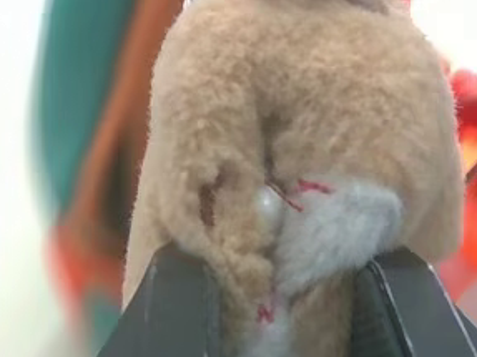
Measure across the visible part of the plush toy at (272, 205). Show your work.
Real span ~ 4.4 cm
Endpoints: (138, 186), (457, 232)
Span in pixels = sqrt((457 - 138)**2 + (232 - 186)**2) = 322 px
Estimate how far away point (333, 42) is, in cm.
8.4
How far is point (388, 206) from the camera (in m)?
0.079
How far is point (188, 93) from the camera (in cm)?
8.1
